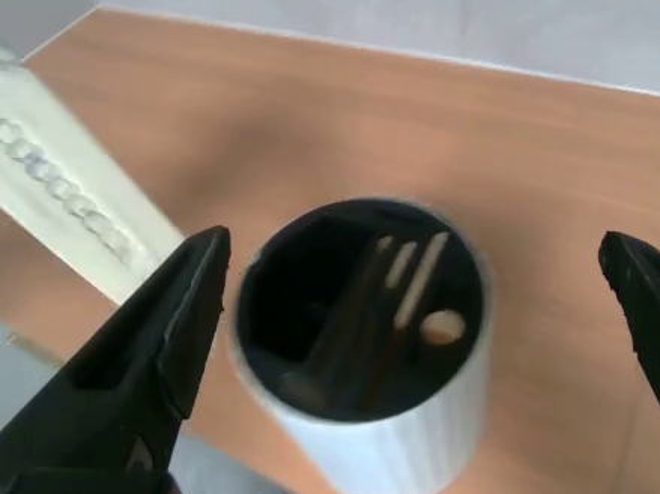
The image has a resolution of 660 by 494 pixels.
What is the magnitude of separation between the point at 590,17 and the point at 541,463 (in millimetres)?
524

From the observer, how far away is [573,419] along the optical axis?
39.7 cm

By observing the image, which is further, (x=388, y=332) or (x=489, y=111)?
(x=489, y=111)

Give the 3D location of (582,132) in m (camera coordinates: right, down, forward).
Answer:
(0.321, -0.146, 0.595)

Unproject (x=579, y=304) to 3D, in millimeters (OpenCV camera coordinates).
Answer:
(245, 56, 458)

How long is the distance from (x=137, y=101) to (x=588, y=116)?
28.25 inches

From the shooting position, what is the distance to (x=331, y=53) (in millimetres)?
834

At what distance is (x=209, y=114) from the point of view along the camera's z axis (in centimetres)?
80.2

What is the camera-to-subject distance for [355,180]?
2.081ft

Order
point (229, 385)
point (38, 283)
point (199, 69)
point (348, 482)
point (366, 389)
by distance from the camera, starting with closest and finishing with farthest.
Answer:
point (366, 389)
point (348, 482)
point (229, 385)
point (38, 283)
point (199, 69)

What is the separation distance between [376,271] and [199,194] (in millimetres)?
454

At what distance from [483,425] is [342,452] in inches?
6.01

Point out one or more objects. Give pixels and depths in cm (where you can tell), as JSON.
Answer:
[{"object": "knife blade", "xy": [47, 189]}, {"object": "holder", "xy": [408, 452], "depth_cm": 27.6}]

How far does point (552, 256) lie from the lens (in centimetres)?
49.7

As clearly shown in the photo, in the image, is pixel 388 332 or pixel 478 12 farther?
pixel 478 12

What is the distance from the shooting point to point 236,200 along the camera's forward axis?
66.0 centimetres

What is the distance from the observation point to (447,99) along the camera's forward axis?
2.280ft

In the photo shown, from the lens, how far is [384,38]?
2.526 feet
